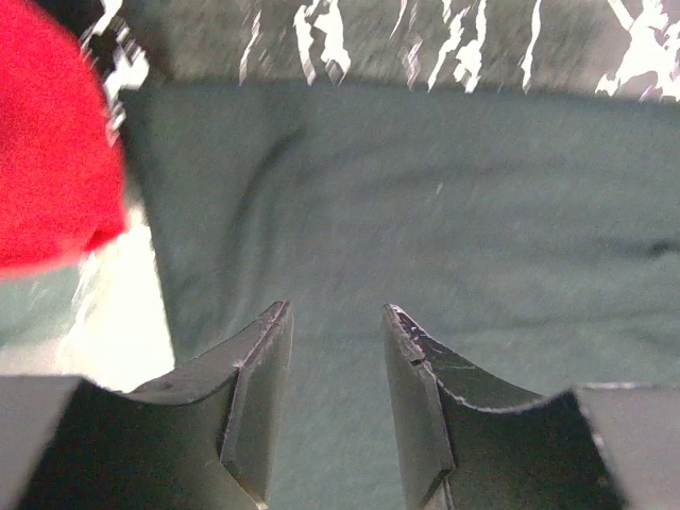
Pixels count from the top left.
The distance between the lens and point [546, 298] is 0.24 m.
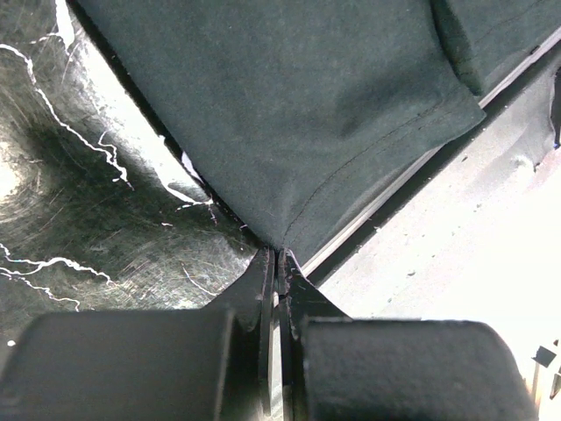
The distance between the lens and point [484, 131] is 0.24 m.
